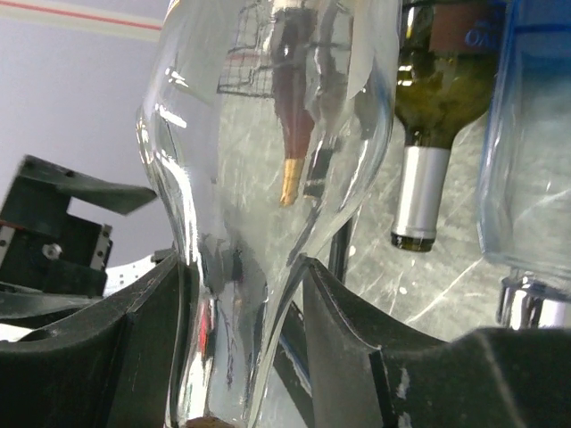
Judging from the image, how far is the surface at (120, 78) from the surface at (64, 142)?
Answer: 6.5 inches.
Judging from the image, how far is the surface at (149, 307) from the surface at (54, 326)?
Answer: 0.9 inches.
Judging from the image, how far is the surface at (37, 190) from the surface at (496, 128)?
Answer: 13.6 inches.
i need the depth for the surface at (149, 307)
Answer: 3.6 inches.
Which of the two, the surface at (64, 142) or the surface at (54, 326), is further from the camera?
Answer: The surface at (64, 142).
